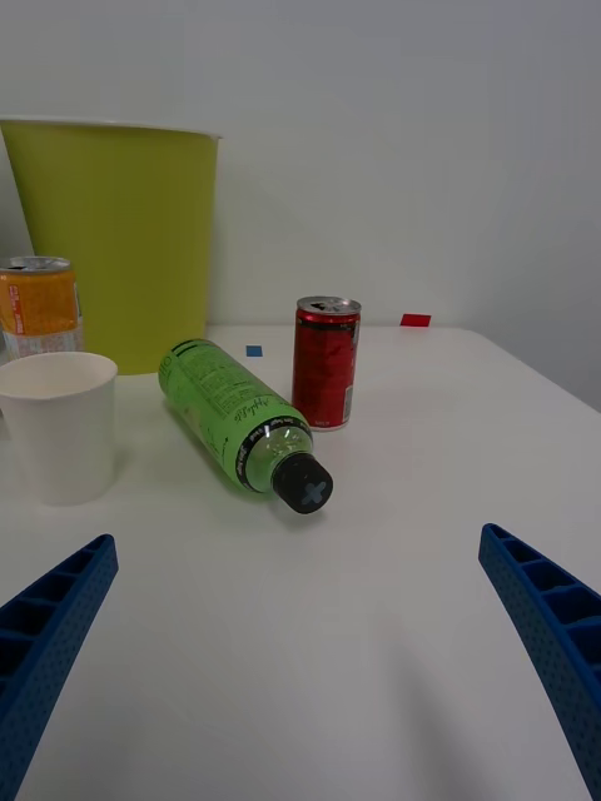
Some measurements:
<question>What width must the gripper clear to close on the red can near (x=326, y=359)? A rough figure will do. Write numbers in words.</question>
<answer>Five centimetres</answer>
<question>What width must the gripper clear to close on the green-label bottle? A rough figure will do. Write numbers in words.</question>
<answer>Six centimetres</answer>
<question>How long is the red can near (x=326, y=359) in actual size? A rough figure will do. Write numbers in words.</question>
<answer>Eleven centimetres</answer>
<question>If you measured from the camera, would the white paper cup or the orange-and-white can near (x=40, y=306) be closer?</question>
<answer>The white paper cup</answer>
